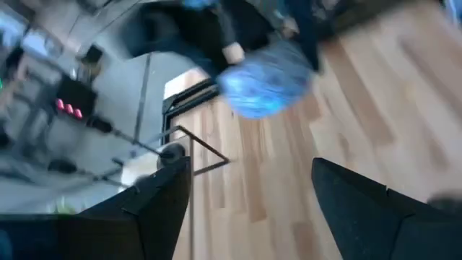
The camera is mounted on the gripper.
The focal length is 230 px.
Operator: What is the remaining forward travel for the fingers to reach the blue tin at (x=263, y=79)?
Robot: 5 centimeters
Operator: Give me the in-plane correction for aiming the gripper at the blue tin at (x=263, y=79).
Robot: Right by 1 centimeter, then up by 4 centimeters
